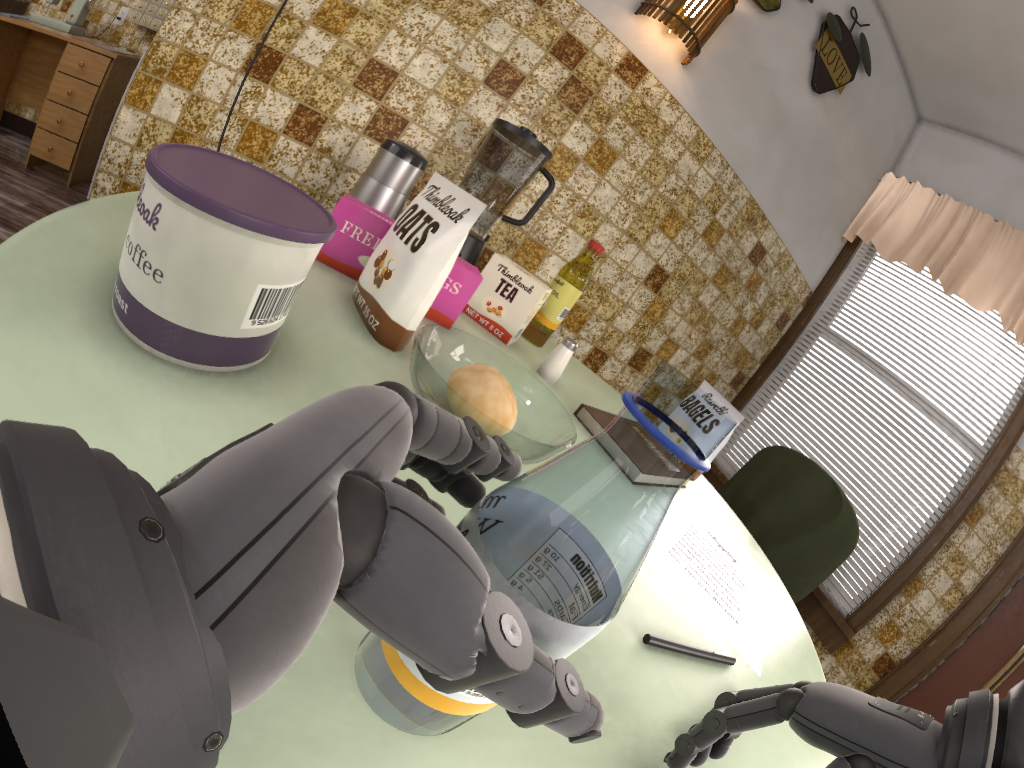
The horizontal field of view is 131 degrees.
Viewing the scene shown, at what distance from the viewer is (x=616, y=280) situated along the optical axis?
1.295 metres

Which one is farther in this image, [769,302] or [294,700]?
[769,302]

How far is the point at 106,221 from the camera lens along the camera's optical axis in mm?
316

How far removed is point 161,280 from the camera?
22.9 centimetres

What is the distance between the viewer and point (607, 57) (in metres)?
0.906

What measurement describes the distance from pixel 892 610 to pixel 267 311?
1.845 m

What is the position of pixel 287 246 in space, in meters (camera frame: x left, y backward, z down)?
(0.152, -0.268, -0.093)

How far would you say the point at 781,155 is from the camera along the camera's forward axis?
1216 millimetres

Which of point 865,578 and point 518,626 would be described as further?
point 865,578

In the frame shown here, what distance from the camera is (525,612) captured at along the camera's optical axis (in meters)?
0.127

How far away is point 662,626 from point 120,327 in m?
0.526

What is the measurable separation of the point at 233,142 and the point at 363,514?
1.057 m

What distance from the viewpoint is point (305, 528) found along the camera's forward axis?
0.213ft

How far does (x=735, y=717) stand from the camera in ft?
0.581

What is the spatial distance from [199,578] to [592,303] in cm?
132.6

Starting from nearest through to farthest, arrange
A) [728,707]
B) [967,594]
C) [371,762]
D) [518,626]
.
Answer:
[518,626], [371,762], [728,707], [967,594]

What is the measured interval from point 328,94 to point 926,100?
97.55 inches

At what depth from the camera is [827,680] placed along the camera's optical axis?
1073 millimetres

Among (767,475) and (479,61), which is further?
(767,475)

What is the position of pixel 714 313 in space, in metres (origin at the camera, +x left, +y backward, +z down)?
(-0.737, -1.507, -0.257)

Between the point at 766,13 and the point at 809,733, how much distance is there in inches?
65.77

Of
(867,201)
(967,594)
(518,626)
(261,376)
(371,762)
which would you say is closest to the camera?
(518,626)

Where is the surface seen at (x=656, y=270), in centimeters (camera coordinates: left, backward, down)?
(-45.1, -132.1, -35.4)
